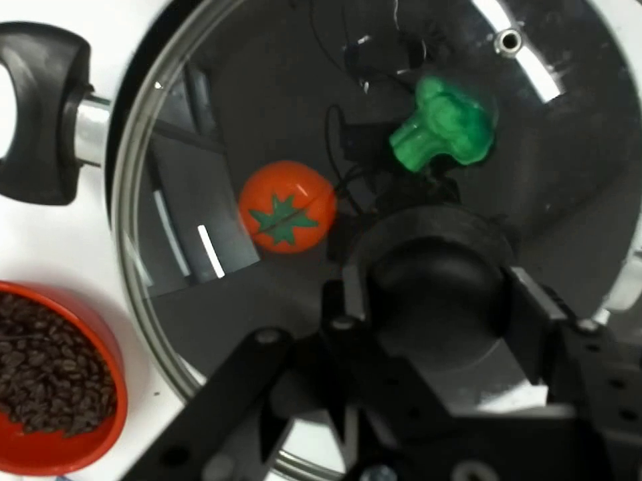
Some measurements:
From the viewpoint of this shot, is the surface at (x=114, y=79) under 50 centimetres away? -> yes
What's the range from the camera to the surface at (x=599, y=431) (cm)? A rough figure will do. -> roughly 8 centimetres
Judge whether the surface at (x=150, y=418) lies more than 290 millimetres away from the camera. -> yes
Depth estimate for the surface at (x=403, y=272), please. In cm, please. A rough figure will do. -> roughly 16 centimetres
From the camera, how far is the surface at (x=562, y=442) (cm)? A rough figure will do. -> roughly 9 centimetres
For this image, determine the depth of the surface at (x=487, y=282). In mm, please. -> roughly 153 millimetres
